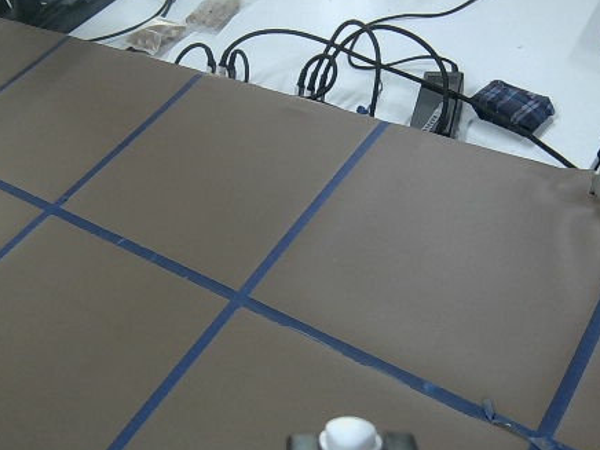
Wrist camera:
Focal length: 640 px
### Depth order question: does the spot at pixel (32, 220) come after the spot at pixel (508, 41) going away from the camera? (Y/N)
N.

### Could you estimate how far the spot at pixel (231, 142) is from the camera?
Approx. 0.65 m.

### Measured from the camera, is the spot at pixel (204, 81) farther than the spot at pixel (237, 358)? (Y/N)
Y.

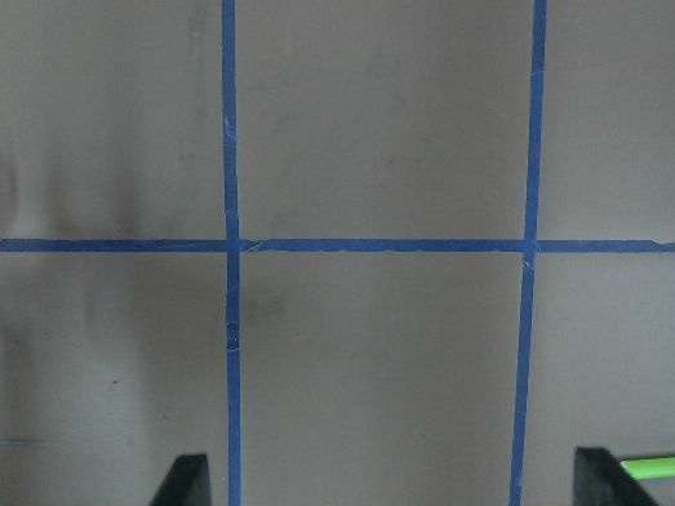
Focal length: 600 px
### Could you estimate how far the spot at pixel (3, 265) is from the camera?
Approx. 0.46 m.

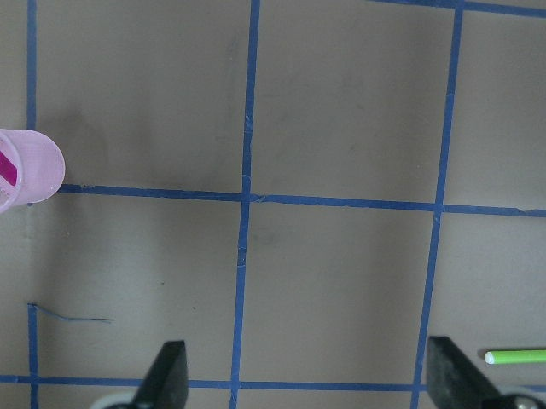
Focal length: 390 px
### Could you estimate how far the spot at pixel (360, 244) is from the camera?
Approx. 0.49 m.

